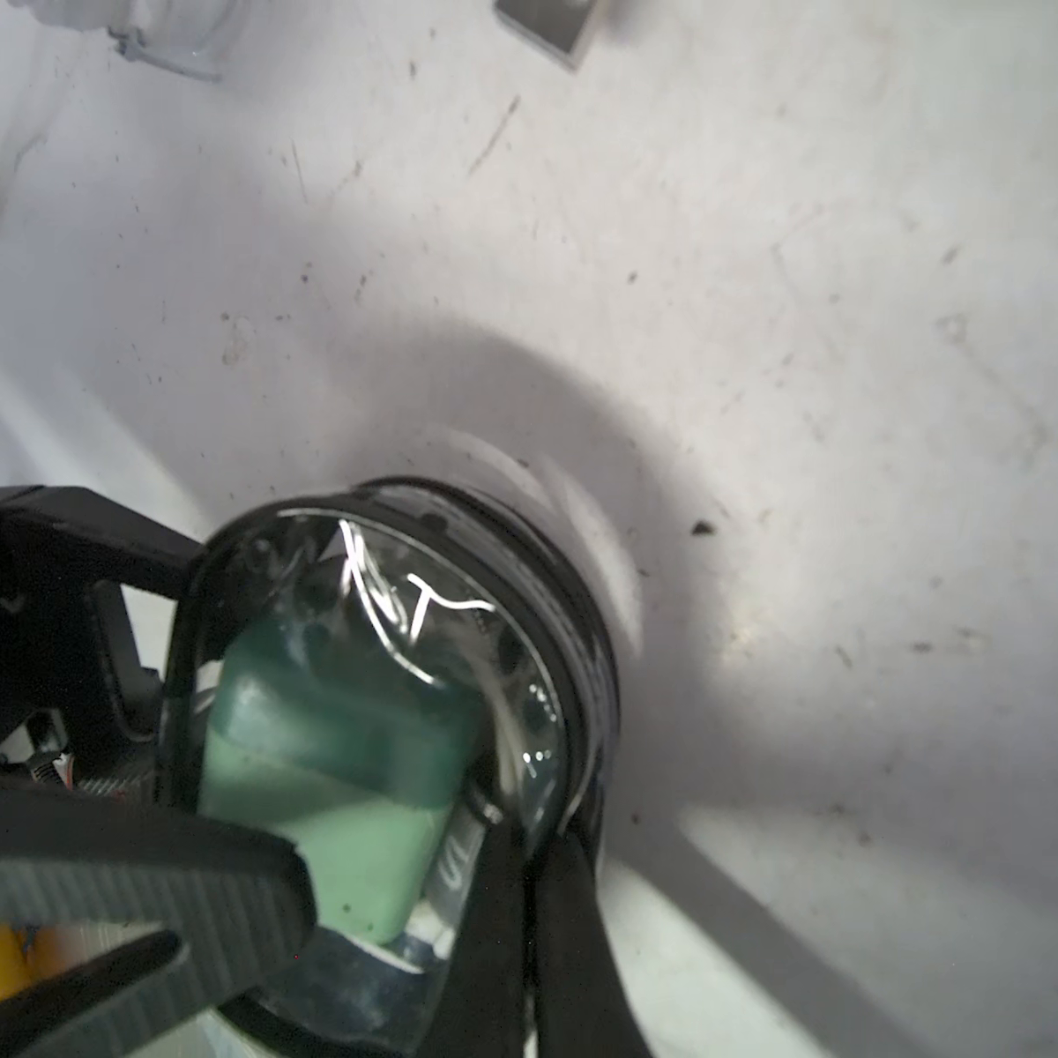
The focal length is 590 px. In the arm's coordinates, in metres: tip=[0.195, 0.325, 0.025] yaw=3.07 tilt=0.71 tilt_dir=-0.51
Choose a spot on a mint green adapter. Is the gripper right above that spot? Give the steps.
Mint green adapter: pixel (328, 762)
Where the gripper would land: (579, 806)
Gap right in the picture ≈ -0.022 m
Gap up in the picture ≈ 0.016 m
Picture right, in the arm's axes = (cos(yaw), sin(yaw)) = (cos(3.07), sin(3.07)) = (-0.997, 0.072)
Picture up, in the arm's axes = (-sin(yaw), cos(yaw)) = (-0.072, -0.997)
Move = gap right * picture right + gap up * picture up = -0.022 * (-0.997, 0.072) + 0.016 * (-0.072, -0.997) = (0.021, -0.018) m
Target = tip + move = (0.195, 0.325) + (0.021, -0.018) = (0.216, 0.307) m
Length of the move = sqrt(0.021^2 + (-0.018)^2) = 0.028 m
Lined up (within 0.02 m)? 0.028 >= 0.02, so no
